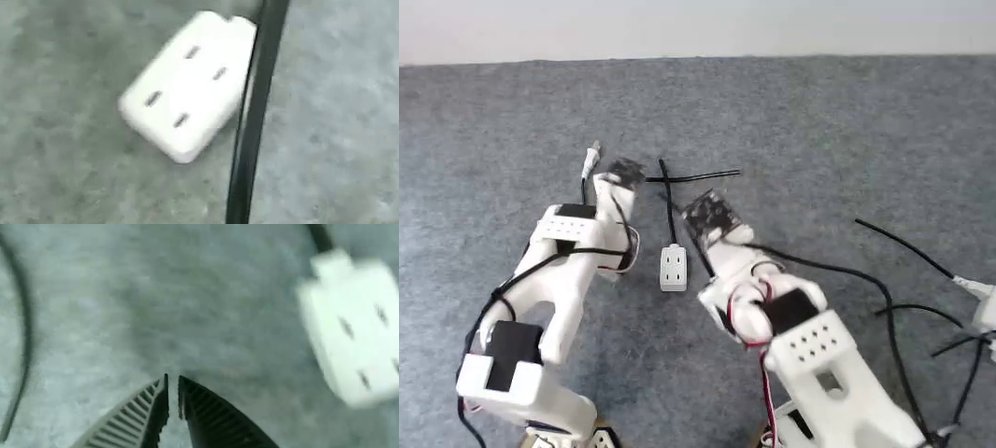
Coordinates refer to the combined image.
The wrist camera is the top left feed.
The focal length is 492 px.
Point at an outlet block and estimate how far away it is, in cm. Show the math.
Position in the image: (188, 98)
Opposite edges: (148, 138), (249, 20)
Size in the image = √((249 - 148)² + (138 - 20)²) = 155 px
Actual size ≈ 5.9 cm
Depth = focal length · actual size / size in the image = 492 · 5.9 / 155 = 18.7 cm
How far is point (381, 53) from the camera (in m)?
0.202
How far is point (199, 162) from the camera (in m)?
0.194
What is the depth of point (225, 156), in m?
0.195
